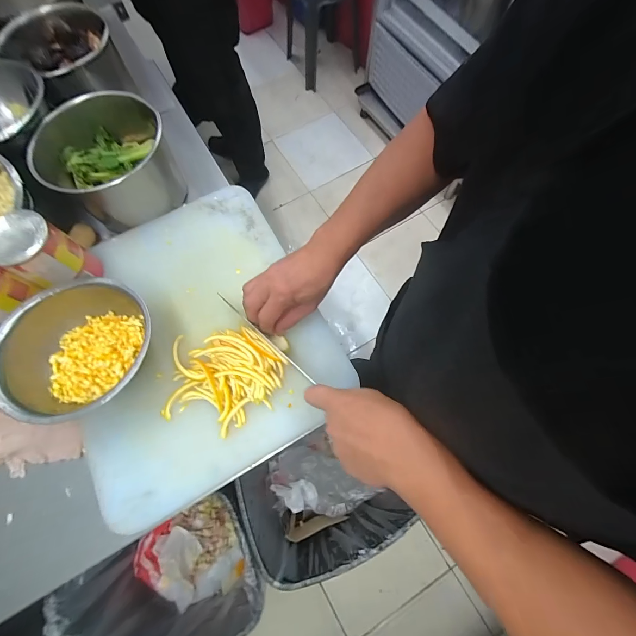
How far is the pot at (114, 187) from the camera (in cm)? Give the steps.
Endpoints: (77, 96), (130, 229)
Real span ≈ 22.2 cm
Apparent span = √((130 − 77)² + (229 − 96)²) = 143 px
Focal length ≈ 300 px
Depth = focal length × real span ÷ apparent span = 300 × 22.2 ÷ 143 = 46.6 cm
